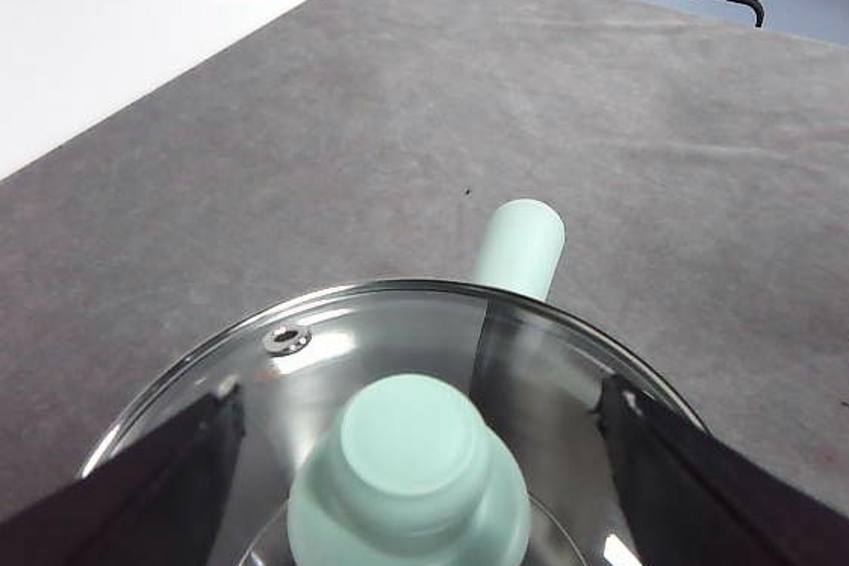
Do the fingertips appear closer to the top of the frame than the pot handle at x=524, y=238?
No.

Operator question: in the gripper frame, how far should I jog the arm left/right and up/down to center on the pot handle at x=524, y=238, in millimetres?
38mm to the right; 22mm down.

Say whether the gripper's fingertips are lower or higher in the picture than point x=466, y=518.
Higher.

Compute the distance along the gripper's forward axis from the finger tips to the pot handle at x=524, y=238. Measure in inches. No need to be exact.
About 6in.

